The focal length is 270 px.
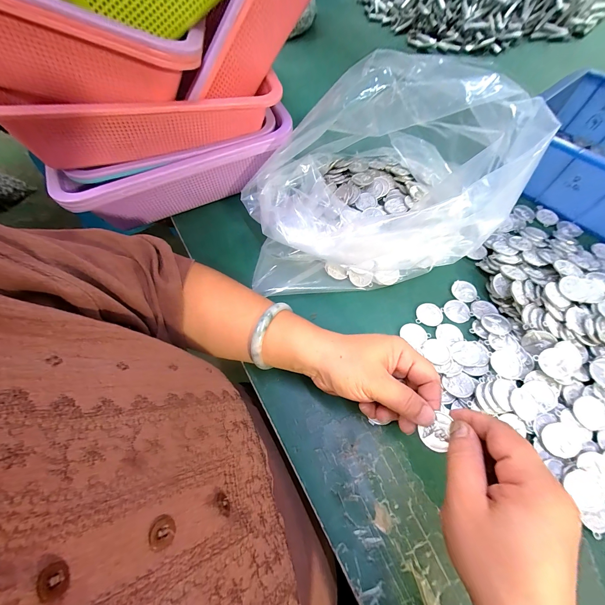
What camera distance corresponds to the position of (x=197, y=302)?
25.9 centimetres

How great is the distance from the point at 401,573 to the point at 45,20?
497 mm

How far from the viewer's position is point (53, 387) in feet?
0.464

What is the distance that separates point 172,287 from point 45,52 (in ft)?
0.679

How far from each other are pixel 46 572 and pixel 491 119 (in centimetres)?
42.5

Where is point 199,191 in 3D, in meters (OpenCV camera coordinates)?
(-0.141, -0.151, 0.373)

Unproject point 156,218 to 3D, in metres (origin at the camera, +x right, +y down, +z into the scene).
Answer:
(-0.209, -0.119, 0.391)

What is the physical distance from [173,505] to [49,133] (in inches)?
13.23

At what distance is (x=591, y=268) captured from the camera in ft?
1.068

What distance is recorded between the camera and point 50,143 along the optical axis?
0.271m

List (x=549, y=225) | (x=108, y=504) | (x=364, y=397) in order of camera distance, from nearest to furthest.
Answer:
(x=108, y=504) → (x=364, y=397) → (x=549, y=225)

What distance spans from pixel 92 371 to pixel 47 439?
0.038m

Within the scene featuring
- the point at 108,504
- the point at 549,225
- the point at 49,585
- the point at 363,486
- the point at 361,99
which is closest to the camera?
the point at 49,585

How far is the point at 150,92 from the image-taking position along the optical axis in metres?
0.260

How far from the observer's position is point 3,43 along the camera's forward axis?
213 mm

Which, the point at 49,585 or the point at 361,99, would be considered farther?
the point at 361,99

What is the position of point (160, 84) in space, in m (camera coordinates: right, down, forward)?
(-0.132, -0.202, 0.255)

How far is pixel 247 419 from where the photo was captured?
229 millimetres

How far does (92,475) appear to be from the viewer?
0.451 ft

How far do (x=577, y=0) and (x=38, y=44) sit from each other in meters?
1.037

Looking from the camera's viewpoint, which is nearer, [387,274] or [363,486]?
[363,486]

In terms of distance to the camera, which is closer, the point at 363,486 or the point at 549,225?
the point at 363,486

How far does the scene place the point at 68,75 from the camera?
23.7cm
